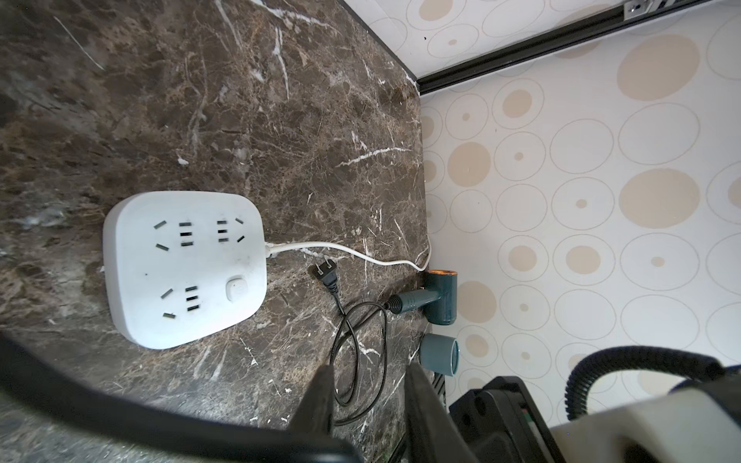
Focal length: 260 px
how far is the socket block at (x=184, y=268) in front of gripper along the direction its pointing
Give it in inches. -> about 3.3 in
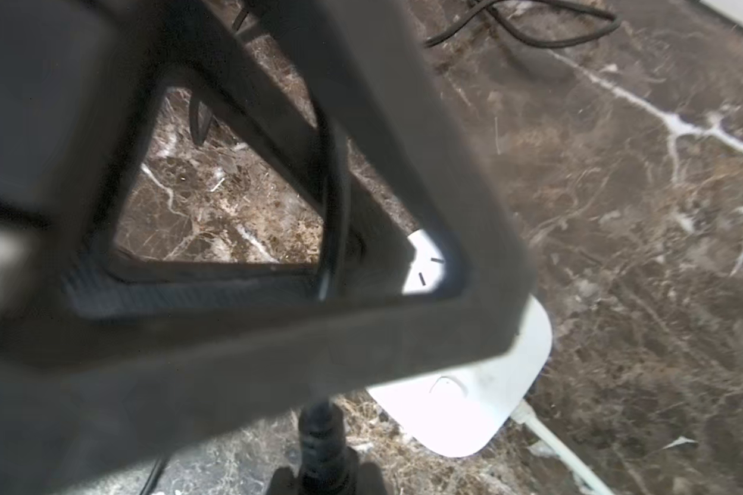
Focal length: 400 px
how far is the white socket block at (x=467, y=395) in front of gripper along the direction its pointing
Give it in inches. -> about 3.8 in
